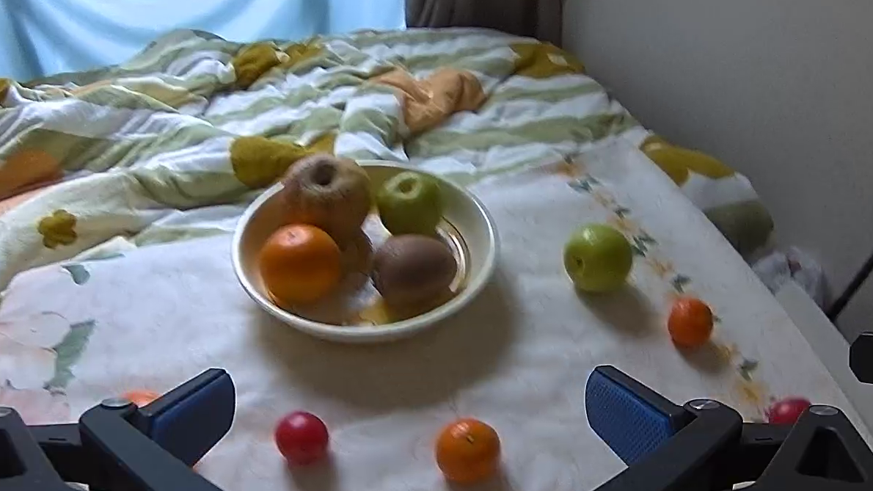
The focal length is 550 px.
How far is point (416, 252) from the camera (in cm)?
37.5
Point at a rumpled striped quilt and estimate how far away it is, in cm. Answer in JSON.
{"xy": [130, 133], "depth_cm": 90.2}
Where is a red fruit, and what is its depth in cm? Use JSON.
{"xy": [789, 410], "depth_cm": 29.5}
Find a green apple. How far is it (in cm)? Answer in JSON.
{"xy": [408, 202], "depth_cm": 41.8}
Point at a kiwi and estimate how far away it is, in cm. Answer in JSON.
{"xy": [414, 265], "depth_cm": 37.0}
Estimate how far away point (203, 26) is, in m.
1.427
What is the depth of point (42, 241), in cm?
68.5
